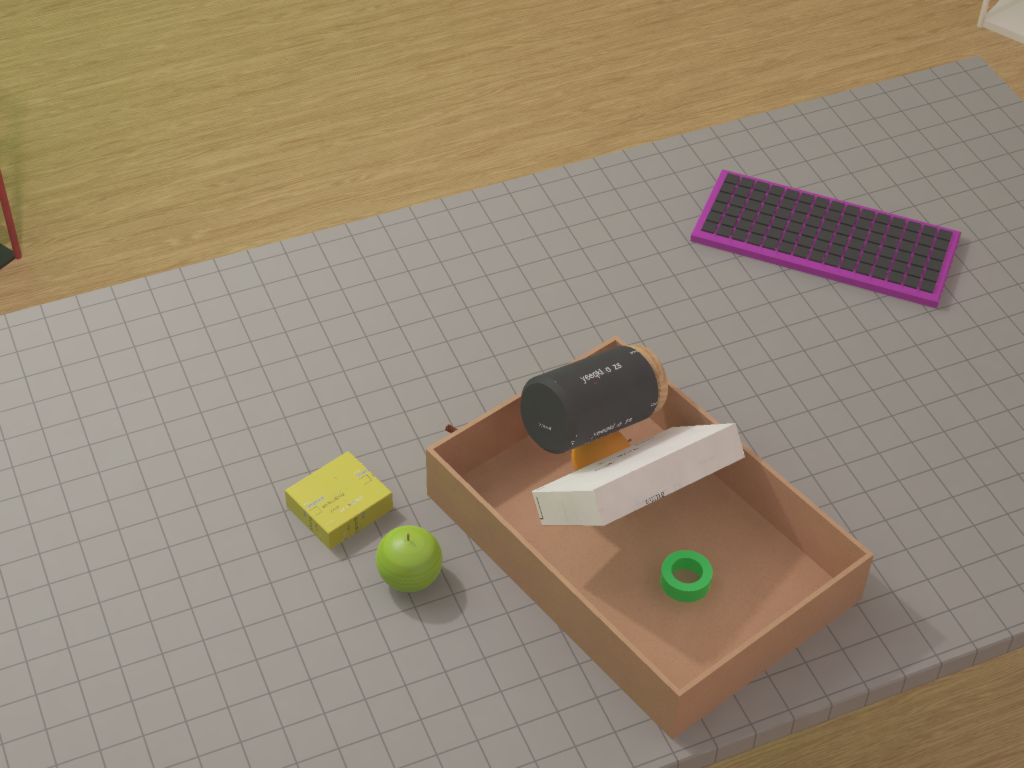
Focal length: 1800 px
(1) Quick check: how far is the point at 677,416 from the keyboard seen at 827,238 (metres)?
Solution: My estimate is 0.37 m.
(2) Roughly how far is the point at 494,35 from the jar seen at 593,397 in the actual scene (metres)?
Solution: The distance is about 1.87 m.
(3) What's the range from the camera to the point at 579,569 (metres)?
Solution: 1.83 m, roughly.
